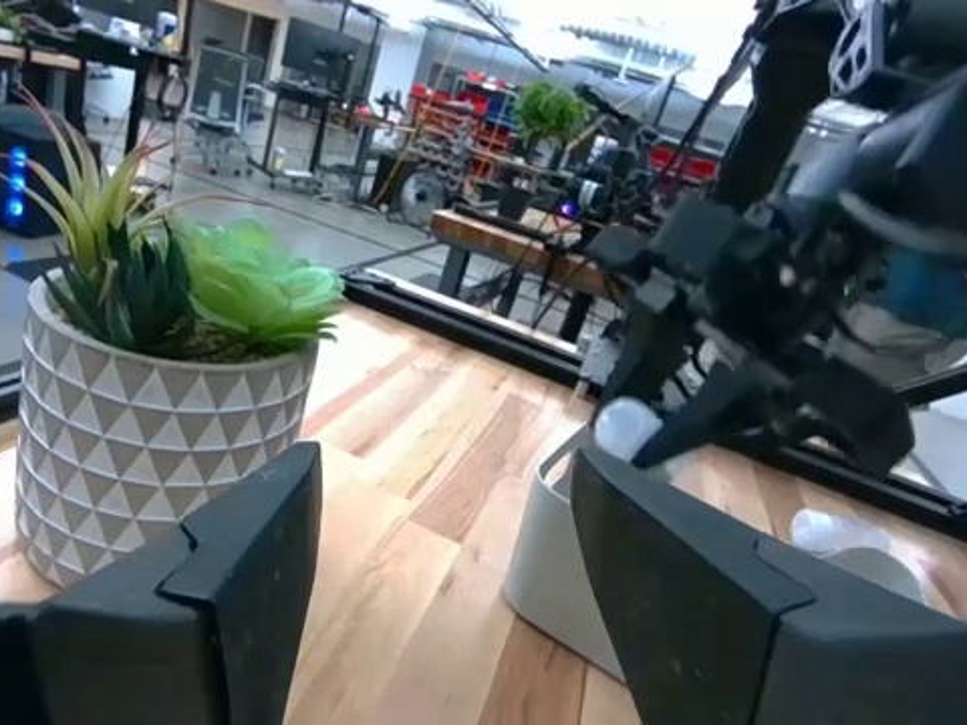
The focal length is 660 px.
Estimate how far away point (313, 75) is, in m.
4.435
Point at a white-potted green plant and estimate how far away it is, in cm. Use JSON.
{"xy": [176, 315], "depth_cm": 26.4}
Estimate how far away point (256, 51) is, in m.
4.379
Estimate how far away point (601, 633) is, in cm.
33.8
